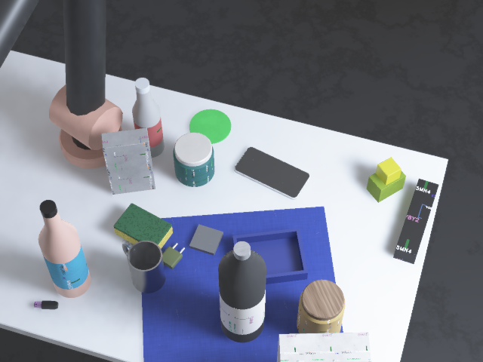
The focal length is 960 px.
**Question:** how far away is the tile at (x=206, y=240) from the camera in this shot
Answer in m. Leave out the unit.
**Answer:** 2.03

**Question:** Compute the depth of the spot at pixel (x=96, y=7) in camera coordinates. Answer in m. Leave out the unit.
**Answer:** 1.83

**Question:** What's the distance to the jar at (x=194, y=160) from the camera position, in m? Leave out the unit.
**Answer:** 2.04

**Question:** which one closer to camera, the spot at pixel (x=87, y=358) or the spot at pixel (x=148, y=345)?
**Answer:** spot at pixel (x=148, y=345)

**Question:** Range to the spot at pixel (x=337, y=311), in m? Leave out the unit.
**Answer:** 1.81

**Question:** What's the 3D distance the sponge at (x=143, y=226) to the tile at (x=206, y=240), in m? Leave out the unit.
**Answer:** 0.14

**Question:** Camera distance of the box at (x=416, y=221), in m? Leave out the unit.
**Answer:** 2.02

